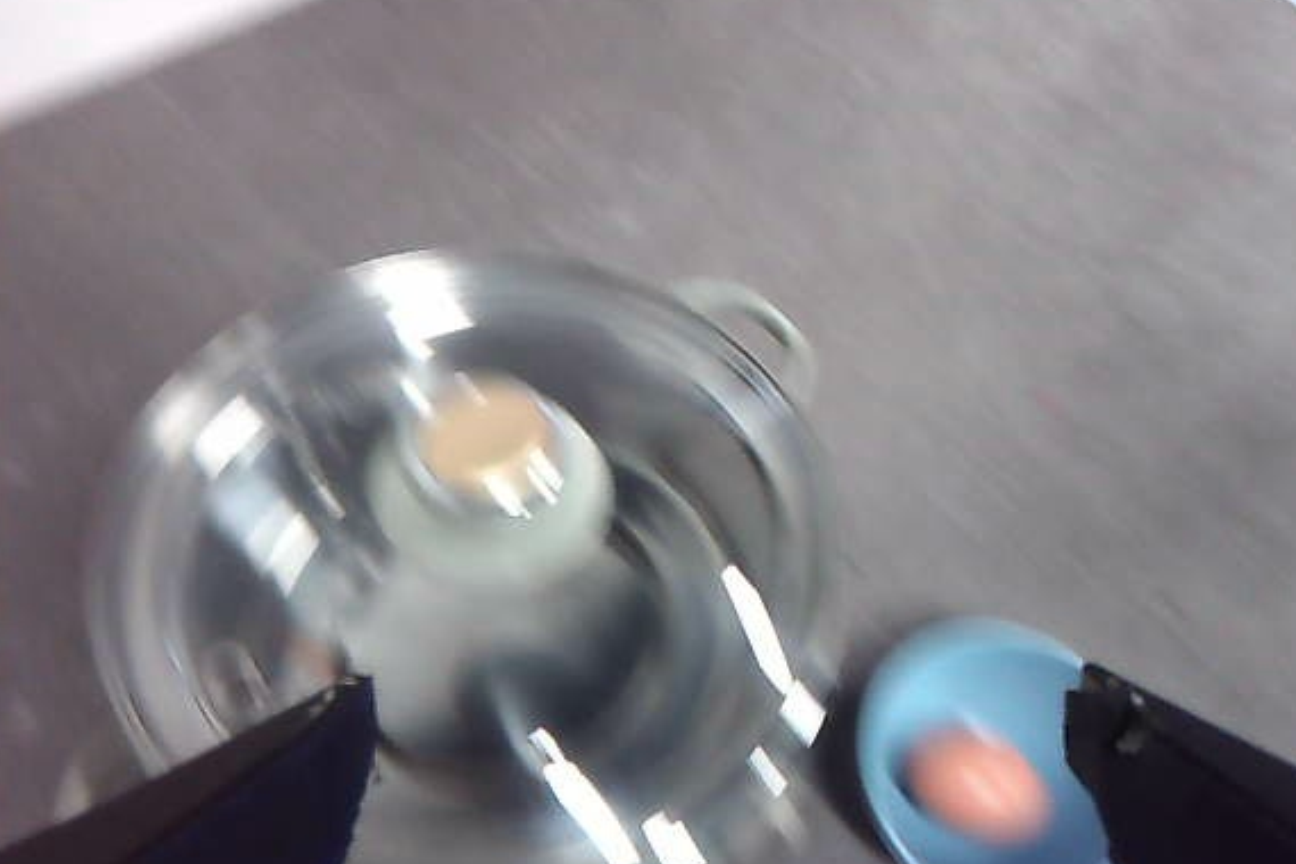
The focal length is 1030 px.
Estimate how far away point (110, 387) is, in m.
0.51
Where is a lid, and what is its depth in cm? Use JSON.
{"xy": [510, 492], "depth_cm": 30.5}
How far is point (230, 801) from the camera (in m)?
0.10
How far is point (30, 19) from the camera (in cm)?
57.1
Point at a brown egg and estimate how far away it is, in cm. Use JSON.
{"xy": [974, 783], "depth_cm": 41.6}
